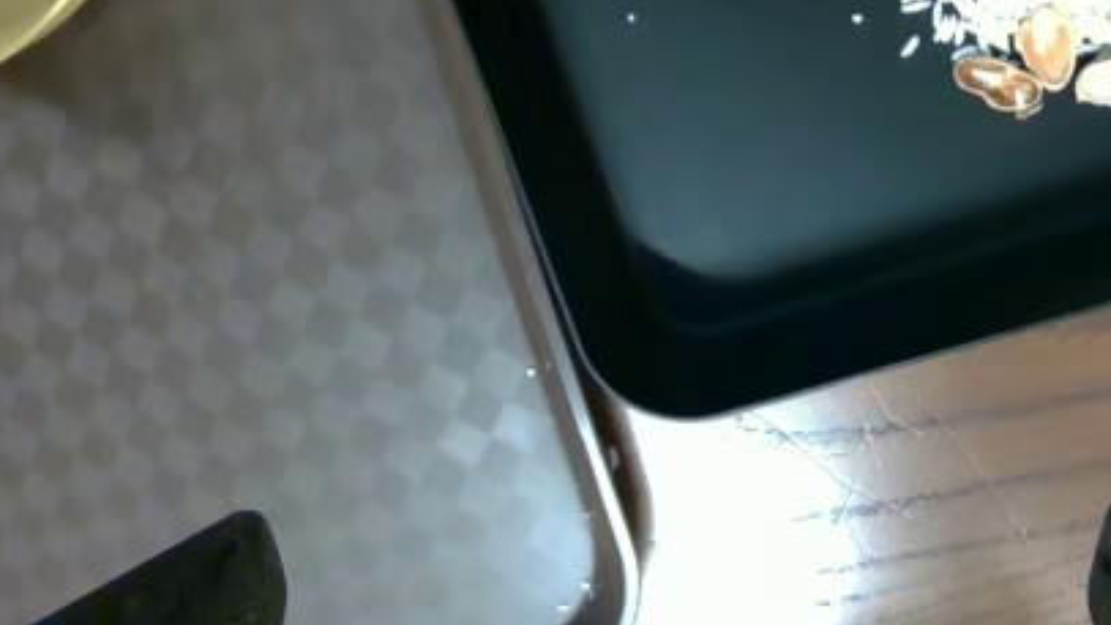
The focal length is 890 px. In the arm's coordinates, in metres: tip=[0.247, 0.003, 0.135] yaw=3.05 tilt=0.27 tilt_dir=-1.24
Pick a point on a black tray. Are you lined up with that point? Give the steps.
Black tray: pixel (814, 225)
Spot straight below the gripper: (733, 298)
Offset right in the image ≈ 0.020 m
Offset up in the image ≈ 0.021 m
Image right, in the arm's axes = (cos(yaw), sin(yaw)) = (cos(3.05), sin(3.05)) = (-0.996, 0.091)
Image up, in the arm's axes = (-sin(yaw), cos(yaw)) = (-0.091, -0.996)
Move = offset right × image right + offset up × image up = 0.020 × (-0.996, 0.091) + 0.021 × (-0.091, -0.996) = (-0.022, -0.019) m
New position = tip + move = (0.247, 0.003) + (-0.022, -0.019) = (0.225, -0.016) m
Length of the move = √((-0.022)² + (-0.019)²) = 0.029 m
Lined up (within 0.02 m)? 0.029 ≥ 0.02, so no
